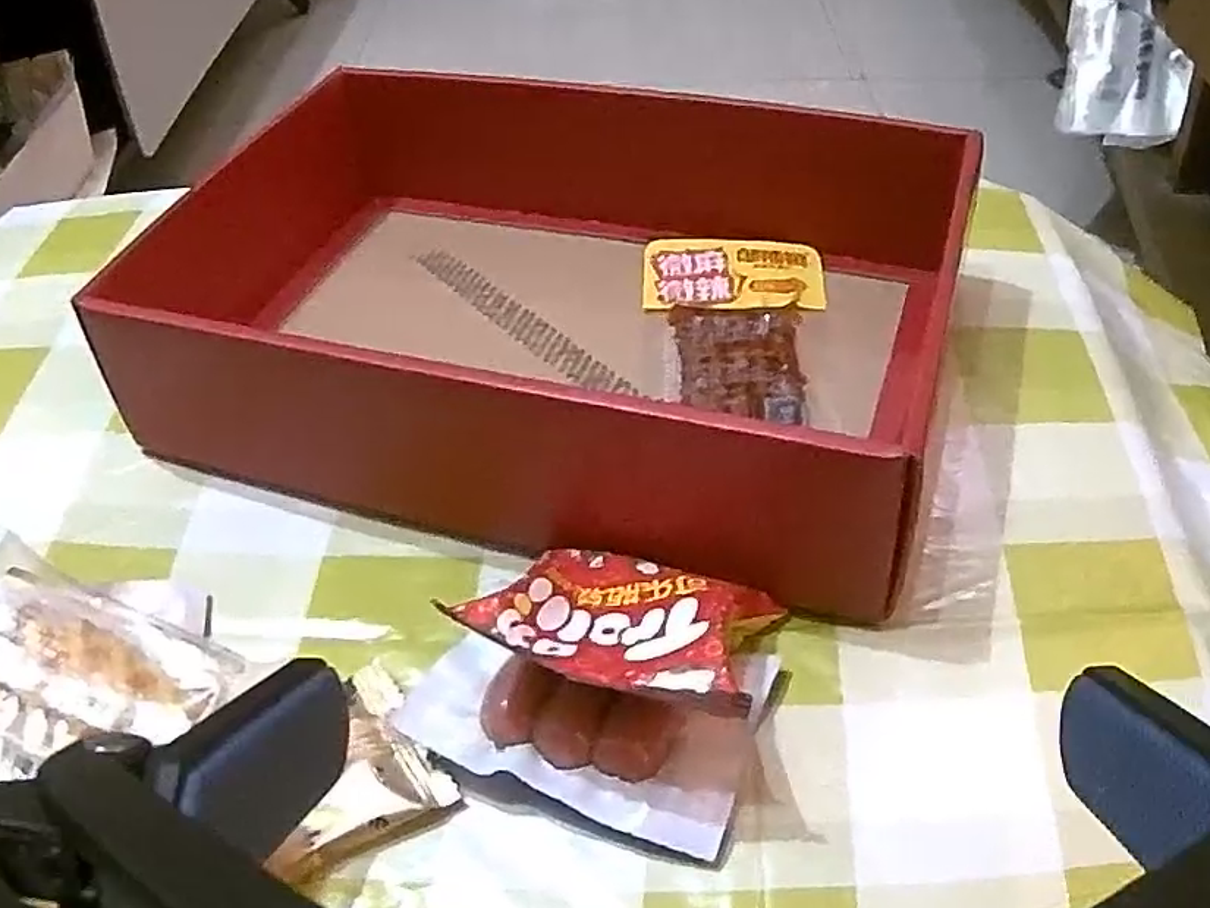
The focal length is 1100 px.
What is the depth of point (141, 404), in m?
0.351
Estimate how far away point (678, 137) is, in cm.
43.1
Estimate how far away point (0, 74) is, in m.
0.694
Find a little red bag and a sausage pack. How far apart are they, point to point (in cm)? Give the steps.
Little red bag: pixel (615, 619), depth ≈ 28.9 cm
Sausage pack: pixel (593, 722), depth ≈ 28.0 cm
Gap across the image ≈ 2.7 cm
Depth gap = 28.9 − 28.0 = 0.9 cm
Straight-line distance = √(gap across the image² + depth gap²) = √(2.7² + 0.9²) = 2.8 cm
